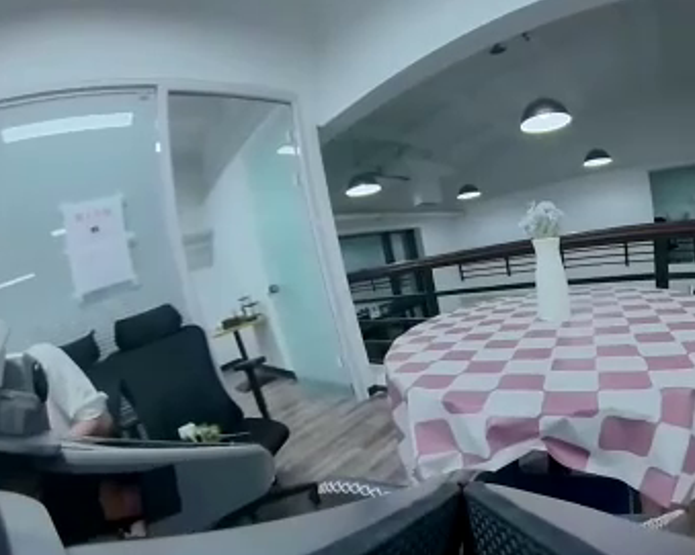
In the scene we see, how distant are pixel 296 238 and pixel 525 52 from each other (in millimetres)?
3402

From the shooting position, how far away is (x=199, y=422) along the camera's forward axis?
1.404 m

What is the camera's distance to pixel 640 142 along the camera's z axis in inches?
139.33

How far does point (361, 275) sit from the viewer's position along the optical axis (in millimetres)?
2561

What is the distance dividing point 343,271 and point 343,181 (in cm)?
311.0

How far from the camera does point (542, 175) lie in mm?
5011

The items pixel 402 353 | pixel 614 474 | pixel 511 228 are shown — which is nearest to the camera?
pixel 614 474

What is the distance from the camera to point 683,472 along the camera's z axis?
0.213 metres

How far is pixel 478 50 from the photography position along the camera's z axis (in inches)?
59.35

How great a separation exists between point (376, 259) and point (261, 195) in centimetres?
377.6

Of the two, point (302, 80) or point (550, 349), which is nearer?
point (550, 349)

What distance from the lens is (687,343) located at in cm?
34.0

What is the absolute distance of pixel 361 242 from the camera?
20.882ft

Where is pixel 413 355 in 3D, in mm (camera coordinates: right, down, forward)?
(161, 199, 767)

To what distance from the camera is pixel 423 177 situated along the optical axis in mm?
5518

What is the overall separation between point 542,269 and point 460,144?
5451mm

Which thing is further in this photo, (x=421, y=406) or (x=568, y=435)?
(x=421, y=406)

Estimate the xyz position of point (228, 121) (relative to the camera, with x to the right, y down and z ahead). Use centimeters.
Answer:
(-91.3, -112.9, 231.2)

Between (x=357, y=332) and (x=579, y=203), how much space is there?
16.894ft

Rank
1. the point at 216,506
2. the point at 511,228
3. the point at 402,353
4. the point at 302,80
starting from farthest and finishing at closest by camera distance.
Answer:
the point at 511,228
the point at 302,80
the point at 402,353
the point at 216,506

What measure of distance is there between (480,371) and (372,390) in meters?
2.023

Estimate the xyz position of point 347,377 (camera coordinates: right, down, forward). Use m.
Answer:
(-0.025, 0.782, 2.415)

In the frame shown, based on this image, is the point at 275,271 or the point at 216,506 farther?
the point at 275,271
